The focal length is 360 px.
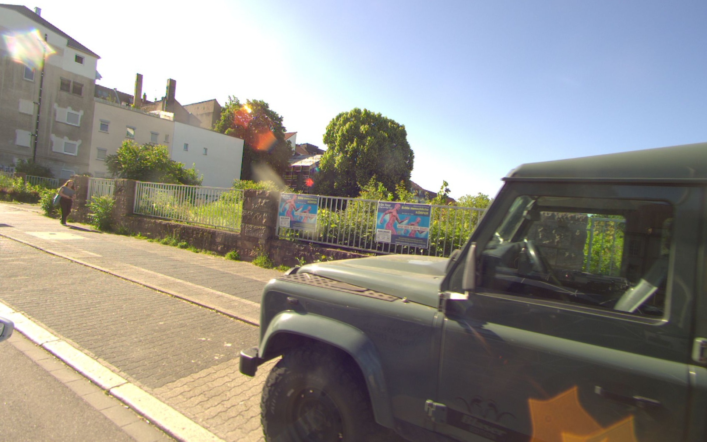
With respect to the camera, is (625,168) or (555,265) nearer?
(625,168)

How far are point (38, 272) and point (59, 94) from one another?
170 feet

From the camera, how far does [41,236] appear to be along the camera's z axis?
1019cm

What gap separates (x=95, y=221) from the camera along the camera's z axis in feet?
41.8

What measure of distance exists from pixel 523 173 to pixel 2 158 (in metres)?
57.2

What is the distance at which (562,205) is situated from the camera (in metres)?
1.56

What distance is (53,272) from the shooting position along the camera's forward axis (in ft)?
21.4

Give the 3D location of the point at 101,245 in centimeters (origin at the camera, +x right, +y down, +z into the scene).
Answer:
(-683, 37, 977)

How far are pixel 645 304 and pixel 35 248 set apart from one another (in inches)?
439

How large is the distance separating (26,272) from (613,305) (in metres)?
8.42

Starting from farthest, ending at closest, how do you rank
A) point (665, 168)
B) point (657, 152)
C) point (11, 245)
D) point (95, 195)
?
point (95, 195) > point (11, 245) > point (657, 152) > point (665, 168)

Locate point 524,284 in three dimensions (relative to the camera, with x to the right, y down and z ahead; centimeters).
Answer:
(81, 25, 173)

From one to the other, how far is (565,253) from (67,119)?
59.3m

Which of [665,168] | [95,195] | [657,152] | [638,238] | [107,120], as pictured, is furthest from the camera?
[107,120]

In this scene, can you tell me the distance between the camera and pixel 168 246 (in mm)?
10972

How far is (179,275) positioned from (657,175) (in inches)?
291

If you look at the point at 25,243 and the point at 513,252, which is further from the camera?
the point at 25,243

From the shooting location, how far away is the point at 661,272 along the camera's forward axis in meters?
2.39

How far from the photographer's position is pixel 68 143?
151ft

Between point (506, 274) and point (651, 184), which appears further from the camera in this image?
point (506, 274)

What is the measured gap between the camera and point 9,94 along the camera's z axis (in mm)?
41082

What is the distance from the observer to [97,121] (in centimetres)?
4823

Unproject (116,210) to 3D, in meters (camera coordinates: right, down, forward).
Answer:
(-8.50, -0.68, 12.94)
